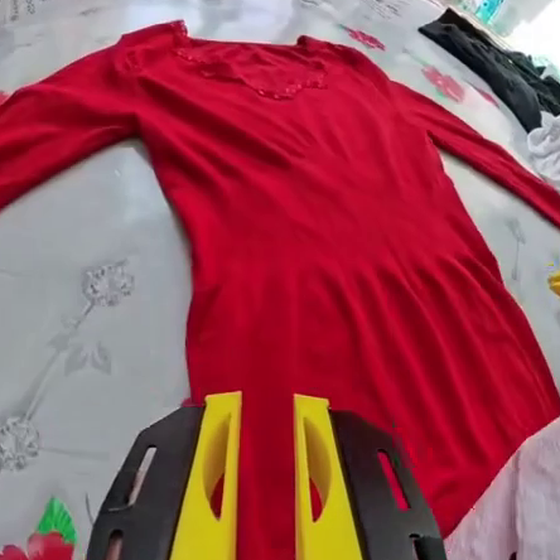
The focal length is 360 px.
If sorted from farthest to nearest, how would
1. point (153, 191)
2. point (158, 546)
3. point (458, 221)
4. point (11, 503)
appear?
point (458, 221) > point (153, 191) > point (11, 503) > point (158, 546)

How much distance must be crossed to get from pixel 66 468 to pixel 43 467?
18mm

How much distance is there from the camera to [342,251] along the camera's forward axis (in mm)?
360

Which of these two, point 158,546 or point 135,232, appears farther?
point 135,232

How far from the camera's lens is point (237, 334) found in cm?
28.3

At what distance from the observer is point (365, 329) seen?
32.2 cm

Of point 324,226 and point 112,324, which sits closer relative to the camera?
point 112,324

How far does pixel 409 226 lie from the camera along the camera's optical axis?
16.25 inches

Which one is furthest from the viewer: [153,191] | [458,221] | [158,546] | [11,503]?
[458,221]

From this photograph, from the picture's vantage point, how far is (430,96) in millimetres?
685

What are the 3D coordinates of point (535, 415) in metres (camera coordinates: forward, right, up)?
(0.342, 0.313, -0.139)

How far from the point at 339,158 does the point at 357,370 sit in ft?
0.871

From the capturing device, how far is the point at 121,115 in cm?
37.0

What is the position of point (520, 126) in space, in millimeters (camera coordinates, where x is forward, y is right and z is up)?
(885, 675, 497)

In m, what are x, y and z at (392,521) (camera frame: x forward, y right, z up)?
(0.065, 0.027, -0.053)

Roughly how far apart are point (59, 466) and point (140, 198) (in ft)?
0.812

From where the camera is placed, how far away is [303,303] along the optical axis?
31.6 centimetres

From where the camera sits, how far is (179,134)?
1.225 feet

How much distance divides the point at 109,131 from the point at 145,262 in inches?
6.97

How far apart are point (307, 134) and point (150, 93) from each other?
0.638 feet

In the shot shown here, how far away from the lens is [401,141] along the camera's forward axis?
1.652 ft

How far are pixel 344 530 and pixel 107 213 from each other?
1.081 ft

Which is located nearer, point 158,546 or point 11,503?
point 158,546
